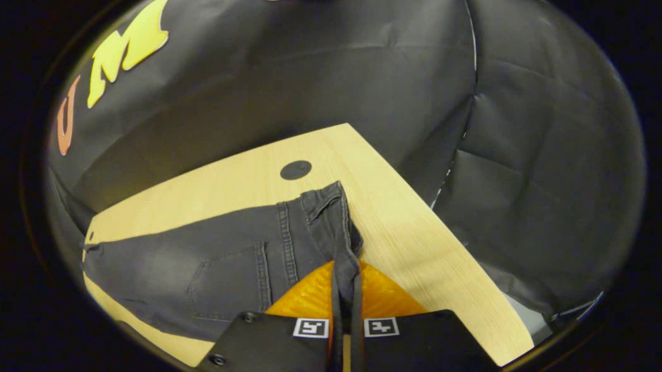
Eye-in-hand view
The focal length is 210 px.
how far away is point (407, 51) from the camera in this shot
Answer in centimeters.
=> 35.2cm
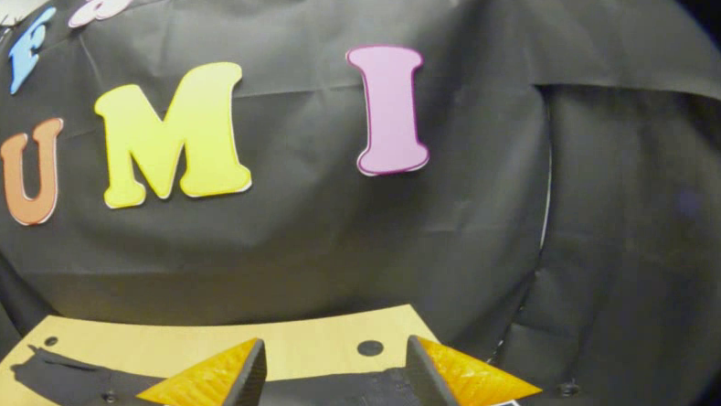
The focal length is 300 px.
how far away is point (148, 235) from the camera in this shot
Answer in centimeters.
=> 50.1cm
